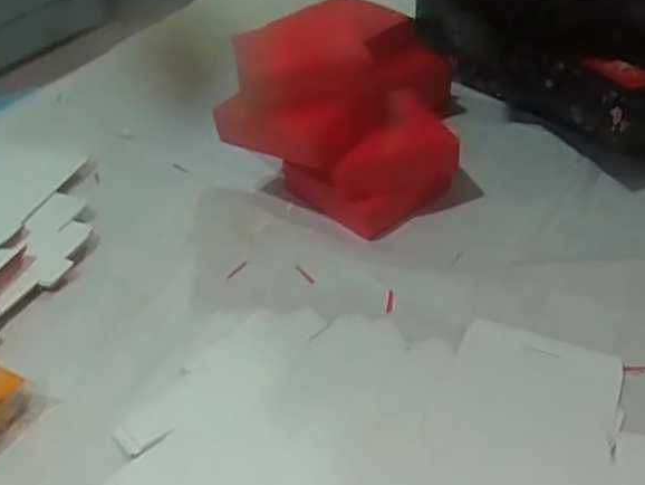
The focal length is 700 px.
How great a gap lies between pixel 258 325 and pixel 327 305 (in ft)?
0.205

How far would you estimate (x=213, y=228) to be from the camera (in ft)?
2.288

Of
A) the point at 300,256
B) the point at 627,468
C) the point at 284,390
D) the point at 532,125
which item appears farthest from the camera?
the point at 532,125

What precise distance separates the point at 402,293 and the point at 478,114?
30.9 centimetres

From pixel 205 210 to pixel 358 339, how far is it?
0.747 ft

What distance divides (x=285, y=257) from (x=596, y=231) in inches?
11.99

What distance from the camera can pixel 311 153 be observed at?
64.4 cm

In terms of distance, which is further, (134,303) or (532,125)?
(532,125)

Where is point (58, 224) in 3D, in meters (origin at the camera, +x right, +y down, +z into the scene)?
(-0.267, -0.019, 0.714)

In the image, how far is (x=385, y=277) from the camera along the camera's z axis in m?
0.642

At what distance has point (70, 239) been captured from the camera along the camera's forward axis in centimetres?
69.9

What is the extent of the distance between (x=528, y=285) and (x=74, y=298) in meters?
0.414

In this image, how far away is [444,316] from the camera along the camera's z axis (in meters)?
0.604

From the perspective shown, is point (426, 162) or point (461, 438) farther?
point (426, 162)

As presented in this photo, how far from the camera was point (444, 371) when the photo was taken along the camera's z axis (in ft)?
1.822

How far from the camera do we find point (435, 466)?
1.618 feet

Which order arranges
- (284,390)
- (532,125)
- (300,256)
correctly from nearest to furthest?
(284,390) < (300,256) < (532,125)

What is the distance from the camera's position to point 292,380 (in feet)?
1.786

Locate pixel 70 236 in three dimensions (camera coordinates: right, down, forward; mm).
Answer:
(-250, -6, 701)

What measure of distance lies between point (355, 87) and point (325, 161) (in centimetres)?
8.2

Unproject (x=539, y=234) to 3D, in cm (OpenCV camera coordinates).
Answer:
(21.2, -0.8, 67.8)

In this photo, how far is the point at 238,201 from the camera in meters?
0.722
